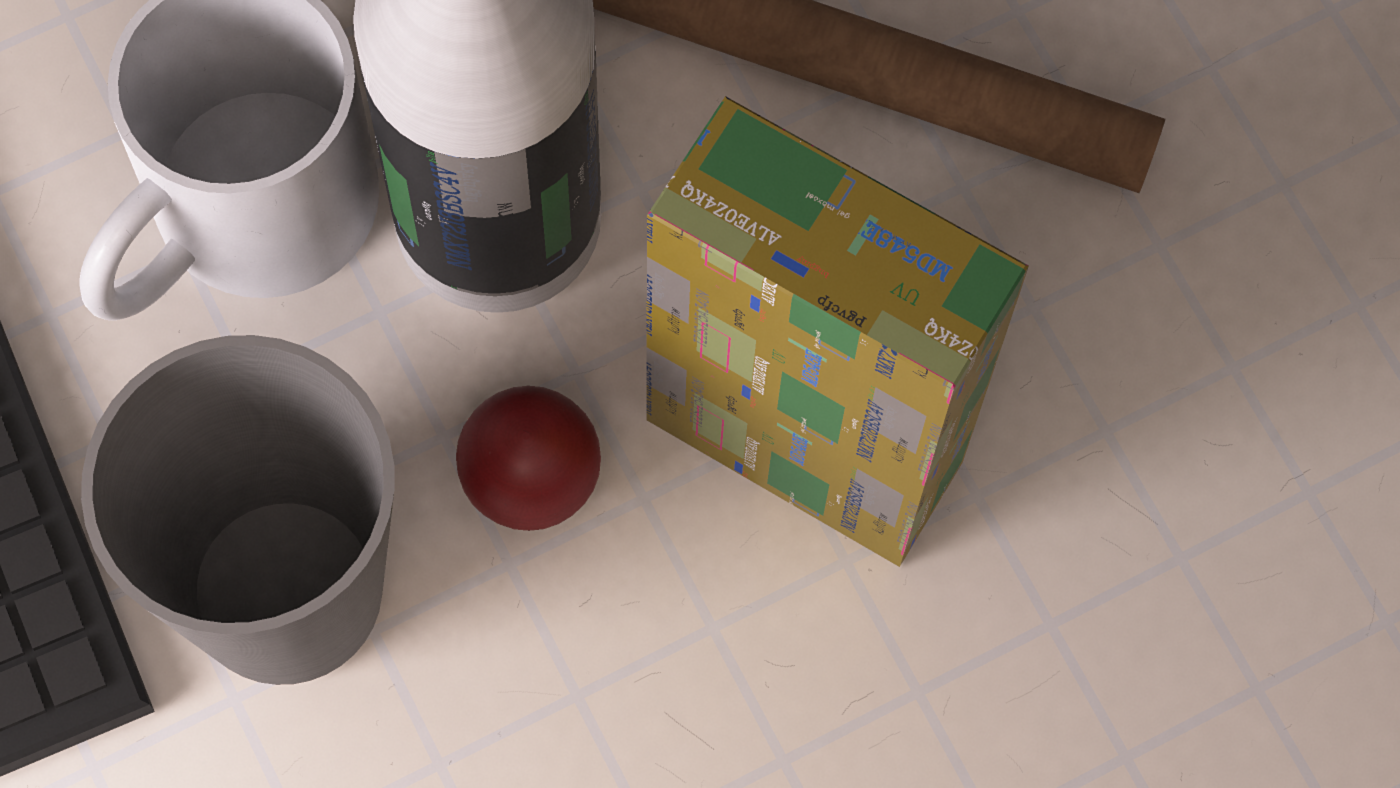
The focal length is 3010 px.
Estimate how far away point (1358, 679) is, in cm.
91.7
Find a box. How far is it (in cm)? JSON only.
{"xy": [819, 329], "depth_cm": 78.0}
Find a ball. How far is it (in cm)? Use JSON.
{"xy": [528, 458], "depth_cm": 89.0}
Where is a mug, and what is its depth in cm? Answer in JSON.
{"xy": [231, 127], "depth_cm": 96.5}
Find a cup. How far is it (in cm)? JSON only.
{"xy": [246, 503], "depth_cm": 91.8}
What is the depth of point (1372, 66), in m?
0.98
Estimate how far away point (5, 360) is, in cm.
92.8
